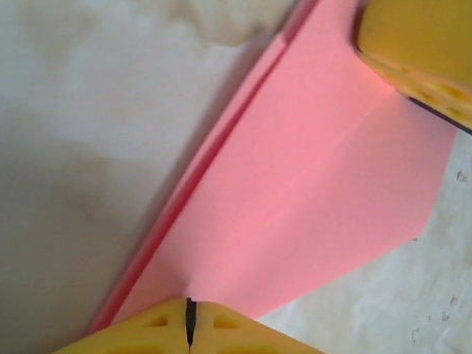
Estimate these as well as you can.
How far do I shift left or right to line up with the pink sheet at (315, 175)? Estimate: 3.7 cm to the right.
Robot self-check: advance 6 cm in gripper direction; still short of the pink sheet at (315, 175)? Nope.
